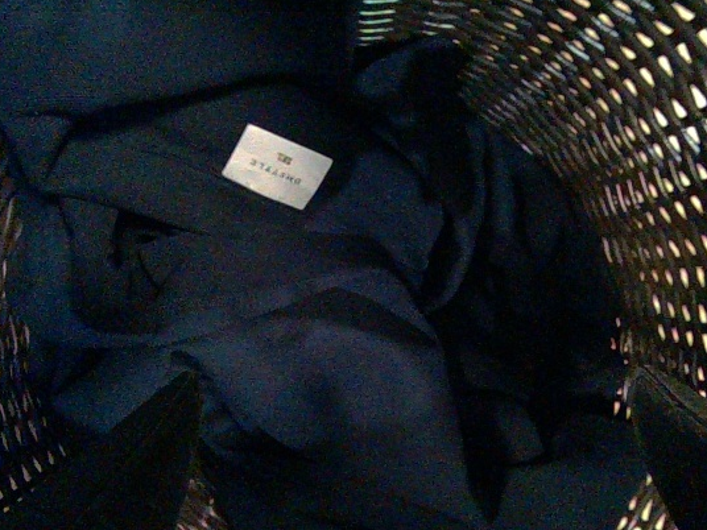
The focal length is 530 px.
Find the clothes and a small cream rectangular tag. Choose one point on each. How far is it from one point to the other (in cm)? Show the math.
Clothes: at (330, 339), depth ≈ 20.3 cm
Small cream rectangular tag: at (277, 165), depth ≈ 20.9 cm
Difference across the image ≈ 7.2 cm
Depth difference = 20.9 - 20.3 = 0.6 cm
Distance = √(difference across the image² + depth difference²) = √(7.2² + 0.6²) = 7.2 cm
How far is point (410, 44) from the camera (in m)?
0.233
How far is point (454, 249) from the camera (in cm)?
24.4
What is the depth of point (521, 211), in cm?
26.2
